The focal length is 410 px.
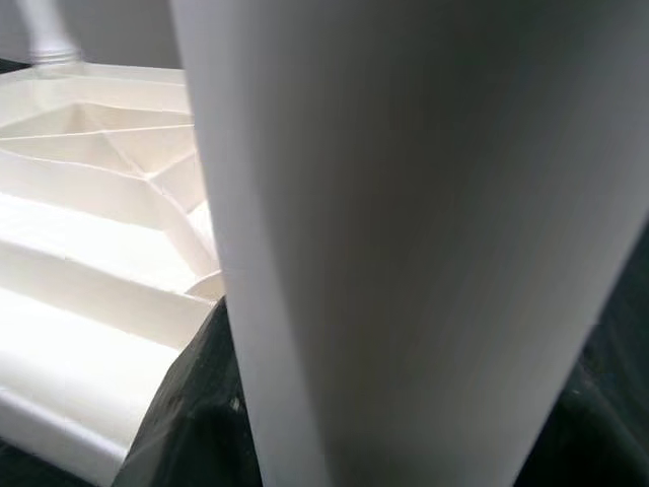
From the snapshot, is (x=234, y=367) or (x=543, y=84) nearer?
(x=543, y=84)

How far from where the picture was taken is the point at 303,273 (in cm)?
5.4

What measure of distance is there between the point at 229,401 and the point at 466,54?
52 millimetres

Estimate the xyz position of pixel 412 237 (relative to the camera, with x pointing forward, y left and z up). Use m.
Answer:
(0.049, -0.010, 0.000)

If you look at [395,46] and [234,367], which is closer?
[395,46]

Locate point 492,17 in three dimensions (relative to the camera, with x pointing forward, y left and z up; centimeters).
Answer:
(4.0, -1.6, 2.2)

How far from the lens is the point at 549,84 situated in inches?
1.63

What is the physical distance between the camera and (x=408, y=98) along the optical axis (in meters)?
0.042

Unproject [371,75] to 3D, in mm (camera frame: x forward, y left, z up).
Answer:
(42, -5, 17)

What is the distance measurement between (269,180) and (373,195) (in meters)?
0.013

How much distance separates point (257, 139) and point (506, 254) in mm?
33

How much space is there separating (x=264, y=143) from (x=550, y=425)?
0.185 feet

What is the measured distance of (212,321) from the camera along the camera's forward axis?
0.236 ft

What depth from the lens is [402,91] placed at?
0.042 m

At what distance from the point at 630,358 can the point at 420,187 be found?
0.144 ft

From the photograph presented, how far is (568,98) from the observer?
42mm

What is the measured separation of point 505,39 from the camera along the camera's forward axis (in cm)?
4.0

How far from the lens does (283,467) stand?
0.062 m

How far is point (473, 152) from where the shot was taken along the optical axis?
0.144 ft

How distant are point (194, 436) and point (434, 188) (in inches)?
1.77
